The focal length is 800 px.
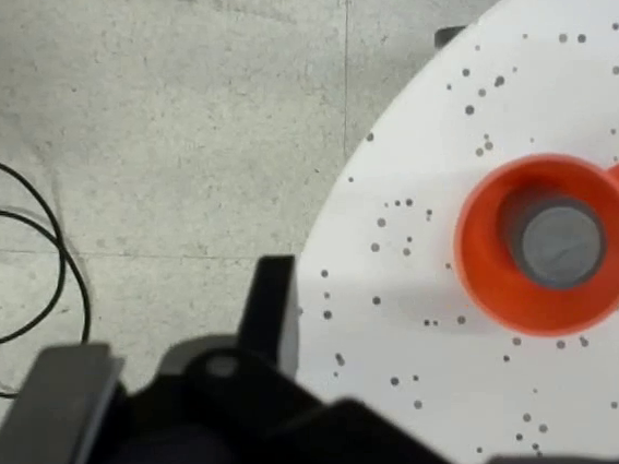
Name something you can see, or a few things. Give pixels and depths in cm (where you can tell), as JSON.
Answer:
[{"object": "orange-red cup", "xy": [555, 311], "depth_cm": 26.3}, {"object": "small grey cylinder", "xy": [560, 242]}]

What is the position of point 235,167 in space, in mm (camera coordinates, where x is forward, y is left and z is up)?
(887, 80, 71)

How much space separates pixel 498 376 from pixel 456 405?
0.02 m

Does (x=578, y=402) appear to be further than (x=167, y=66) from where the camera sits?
No

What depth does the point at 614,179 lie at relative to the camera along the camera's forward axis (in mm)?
241

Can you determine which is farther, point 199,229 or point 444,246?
point 199,229

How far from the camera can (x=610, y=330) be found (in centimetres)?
28.8

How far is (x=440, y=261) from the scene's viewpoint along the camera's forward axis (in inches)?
11.58

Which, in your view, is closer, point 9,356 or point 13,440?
point 13,440

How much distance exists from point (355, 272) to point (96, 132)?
66.9 cm

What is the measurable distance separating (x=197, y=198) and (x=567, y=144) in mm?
658

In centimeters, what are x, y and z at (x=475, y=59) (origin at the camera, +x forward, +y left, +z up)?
(27.9, -5.9, 6.2)

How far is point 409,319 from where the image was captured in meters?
0.30

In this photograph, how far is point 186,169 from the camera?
2.942ft

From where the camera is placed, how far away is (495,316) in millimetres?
254

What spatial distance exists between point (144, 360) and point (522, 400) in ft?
2.30

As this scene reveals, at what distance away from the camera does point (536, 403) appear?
0.973 ft

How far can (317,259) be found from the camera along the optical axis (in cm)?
30.1
